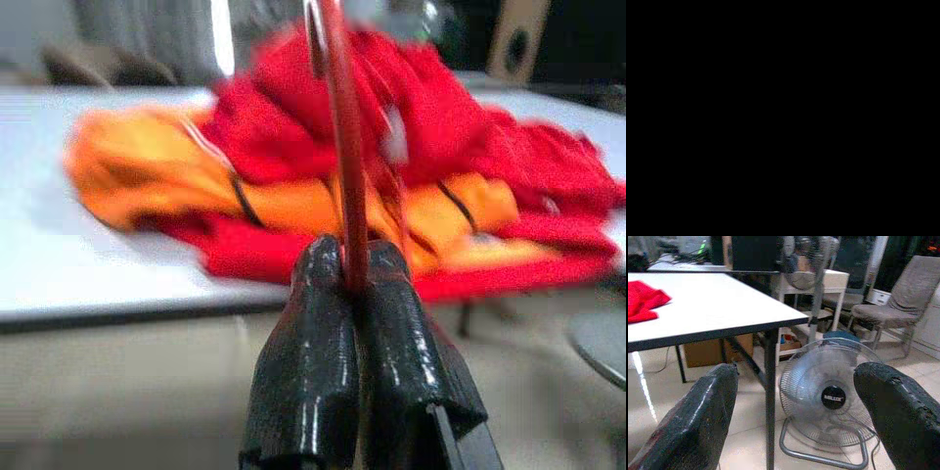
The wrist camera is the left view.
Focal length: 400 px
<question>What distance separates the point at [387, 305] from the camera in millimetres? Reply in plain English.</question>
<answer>Around 67mm.</answer>
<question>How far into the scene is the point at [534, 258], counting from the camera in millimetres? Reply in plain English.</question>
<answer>It's about 242mm away.</answer>
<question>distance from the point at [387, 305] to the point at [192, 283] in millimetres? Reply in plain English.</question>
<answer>That's roughly 169mm.</answer>
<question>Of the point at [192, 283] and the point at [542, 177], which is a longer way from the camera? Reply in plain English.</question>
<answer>I'd go with the point at [542, 177].</answer>
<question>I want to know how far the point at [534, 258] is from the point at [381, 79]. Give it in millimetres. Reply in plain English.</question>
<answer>Around 151mm, point to point.</answer>
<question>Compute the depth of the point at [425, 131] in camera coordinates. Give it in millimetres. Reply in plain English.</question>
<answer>Its depth is about 277mm.</answer>
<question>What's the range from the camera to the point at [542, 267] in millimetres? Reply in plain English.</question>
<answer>The depth is 235mm.</answer>
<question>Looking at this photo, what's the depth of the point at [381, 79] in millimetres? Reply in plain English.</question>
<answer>Close to 267mm.</answer>
